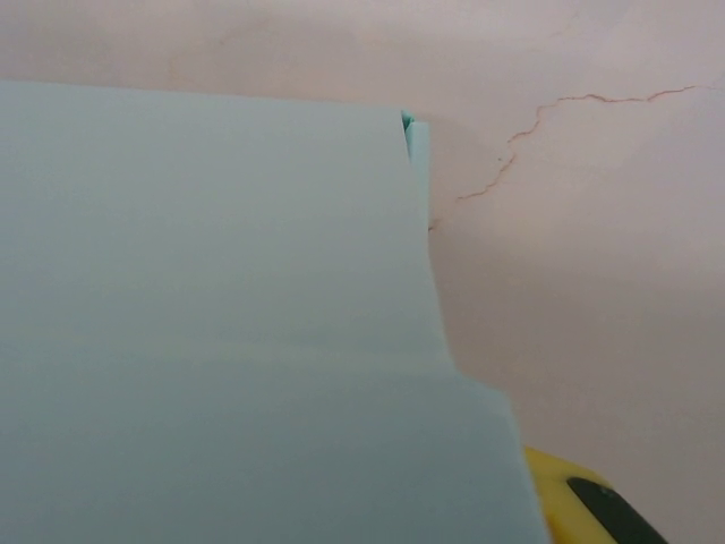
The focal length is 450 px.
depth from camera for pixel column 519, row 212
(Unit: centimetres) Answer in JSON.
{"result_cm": 16.5}
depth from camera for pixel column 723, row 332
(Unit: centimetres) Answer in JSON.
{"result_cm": 15.3}
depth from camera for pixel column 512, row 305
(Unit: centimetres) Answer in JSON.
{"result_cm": 15.2}
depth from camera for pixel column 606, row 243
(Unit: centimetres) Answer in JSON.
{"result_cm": 16.2}
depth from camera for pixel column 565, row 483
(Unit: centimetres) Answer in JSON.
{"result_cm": 6.3}
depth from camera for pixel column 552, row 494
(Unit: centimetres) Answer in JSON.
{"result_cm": 6.0}
